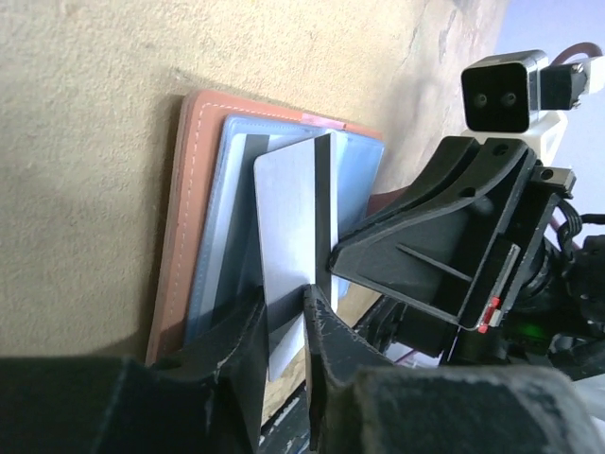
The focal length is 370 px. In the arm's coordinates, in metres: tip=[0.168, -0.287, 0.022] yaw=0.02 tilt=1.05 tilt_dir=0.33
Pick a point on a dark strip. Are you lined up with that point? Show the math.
Dark strip: at (322, 142)
Spot straight below the gripper: (286, 292)
Gap right in the image: about 0.025 m
Gap up in the image: about 0.056 m
Image right, in the arm's axes = (cos(yaw), sin(yaw)) = (cos(0.02), sin(0.02)) = (1.000, 0.020)
Image up, in the arm's axes = (-sin(yaw), cos(yaw)) = (-0.020, 1.000)
Move = gap right * image right + gap up * image up = 0.025 * (1.000, 0.020) + 0.056 * (-0.020, 1.000) = (0.024, 0.057) m
New position = tip + move = (0.168, -0.287) + (0.024, 0.057) = (0.192, -0.230) m
Distance to move = sqrt(0.024^2 + 0.057^2) = 0.062 m
Lined up (within 0.02 m)? 0.062 >= 0.02, so no
